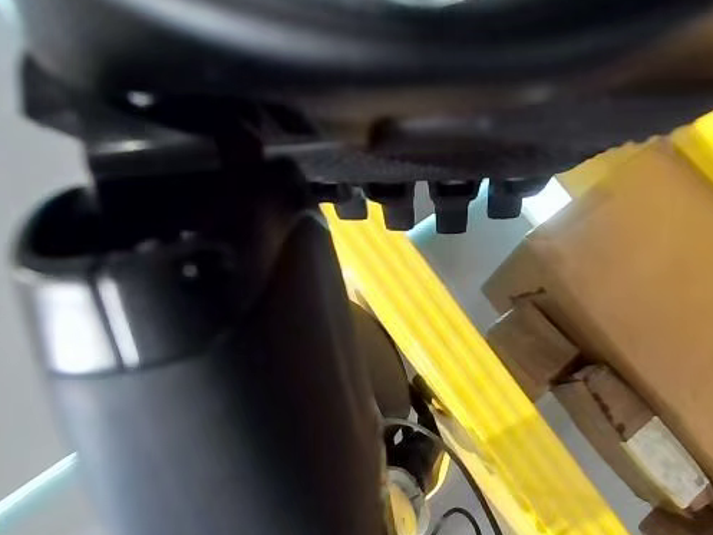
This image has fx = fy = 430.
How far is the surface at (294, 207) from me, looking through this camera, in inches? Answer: about 2.4 in
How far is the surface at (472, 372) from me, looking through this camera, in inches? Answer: about 11.9 in
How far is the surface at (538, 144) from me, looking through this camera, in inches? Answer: about 2.4 in
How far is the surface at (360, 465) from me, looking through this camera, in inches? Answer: about 2.6 in
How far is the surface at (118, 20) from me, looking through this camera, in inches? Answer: about 1.9 in
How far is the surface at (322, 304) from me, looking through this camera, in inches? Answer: about 2.4 in
